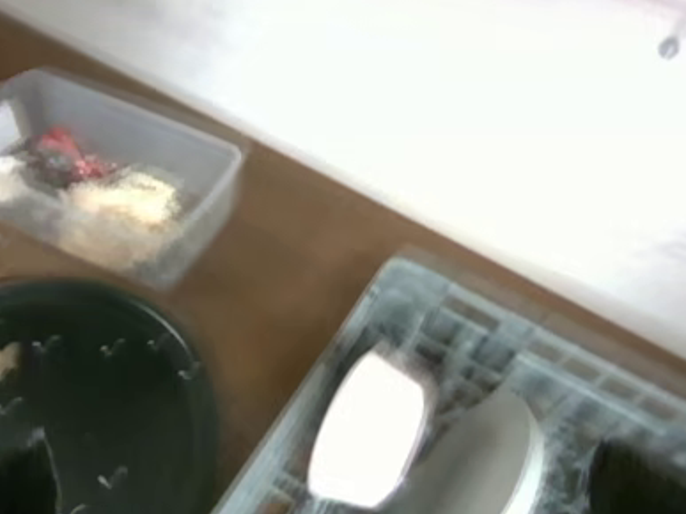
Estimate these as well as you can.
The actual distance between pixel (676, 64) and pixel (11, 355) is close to 70 cm.
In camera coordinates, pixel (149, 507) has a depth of 49 cm.
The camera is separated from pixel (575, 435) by 61 cm.
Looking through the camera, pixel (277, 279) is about 69 cm away.
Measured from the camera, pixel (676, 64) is 55 cm away.
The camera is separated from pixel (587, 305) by 76 cm.
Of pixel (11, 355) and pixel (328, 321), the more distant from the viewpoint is pixel (328, 321).
